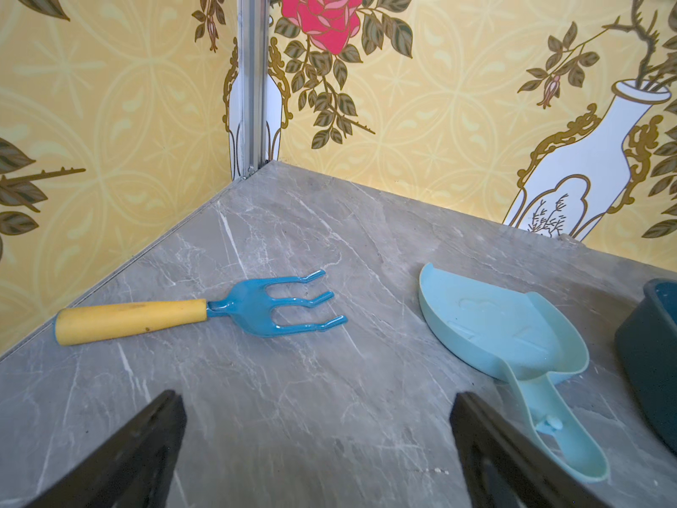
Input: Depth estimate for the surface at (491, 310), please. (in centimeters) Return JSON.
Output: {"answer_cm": 32}
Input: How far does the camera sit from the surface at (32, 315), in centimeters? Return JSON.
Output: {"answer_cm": 24}
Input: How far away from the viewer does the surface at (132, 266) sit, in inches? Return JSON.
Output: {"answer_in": 10}
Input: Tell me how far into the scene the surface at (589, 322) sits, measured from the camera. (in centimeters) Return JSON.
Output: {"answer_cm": 34}
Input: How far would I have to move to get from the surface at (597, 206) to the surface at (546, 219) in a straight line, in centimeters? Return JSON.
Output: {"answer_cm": 7}
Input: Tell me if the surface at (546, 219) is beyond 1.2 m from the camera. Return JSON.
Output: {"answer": false}
